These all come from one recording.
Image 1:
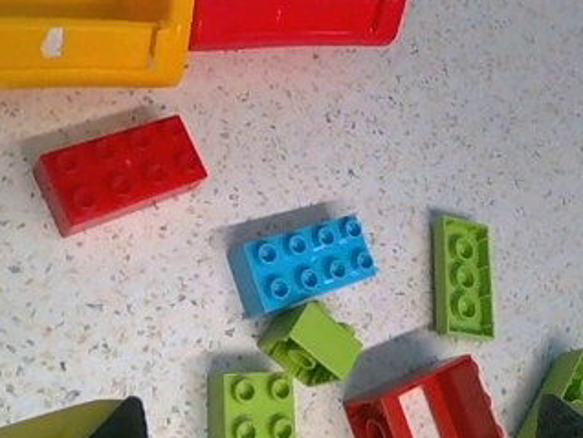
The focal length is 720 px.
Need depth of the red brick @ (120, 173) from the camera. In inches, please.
11.5 in.
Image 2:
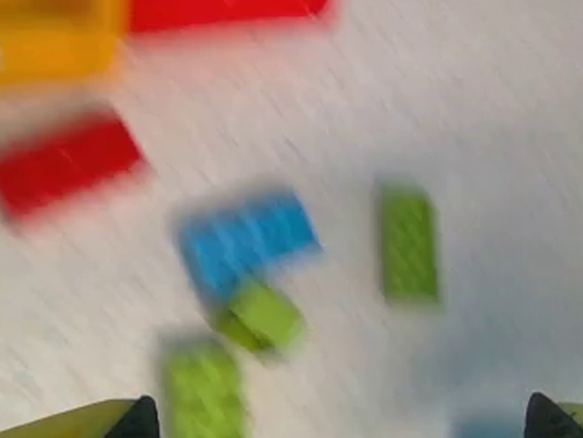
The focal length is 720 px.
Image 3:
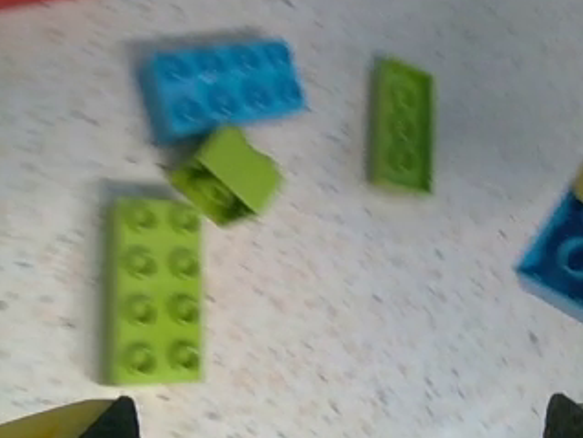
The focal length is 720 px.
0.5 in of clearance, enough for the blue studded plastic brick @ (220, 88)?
No.
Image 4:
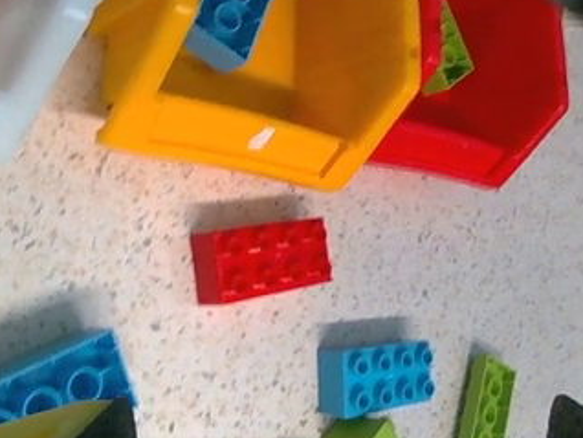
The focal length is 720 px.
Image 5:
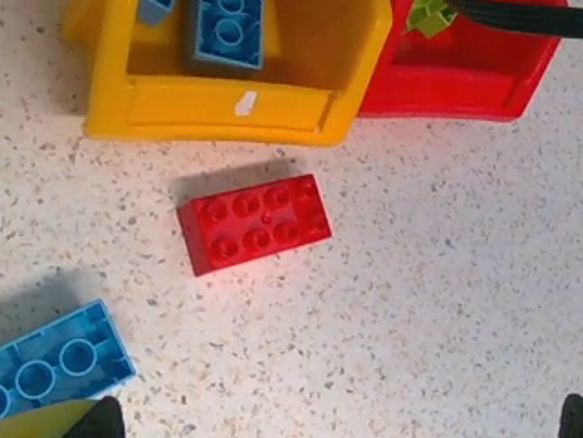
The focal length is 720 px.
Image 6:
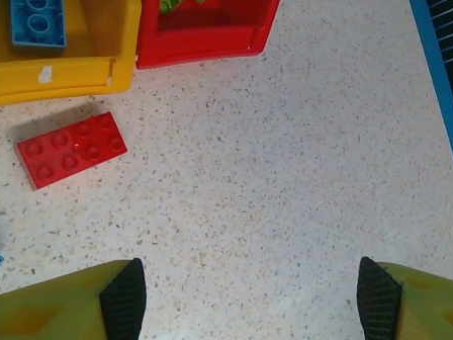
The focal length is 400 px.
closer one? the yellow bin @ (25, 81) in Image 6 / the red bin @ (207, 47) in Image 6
The yellow bin.
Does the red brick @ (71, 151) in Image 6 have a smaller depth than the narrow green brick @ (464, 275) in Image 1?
Yes.
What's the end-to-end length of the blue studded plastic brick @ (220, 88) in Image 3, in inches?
2.6 in.
